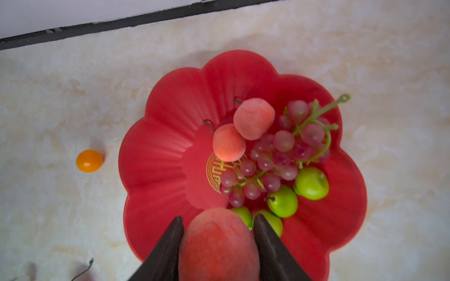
Which way would a fan aimed from the green pears at the gold emblem push the air, right or left as seen by the camera? Answer: Left
In a Ken Burns effect going from the gold emblem to the green pears, does the view drift left or right? Answer: Right
Lowering the maximum range of a depth filter until one of the green pears or the peach is dropped, which goes first? Answer: The green pears
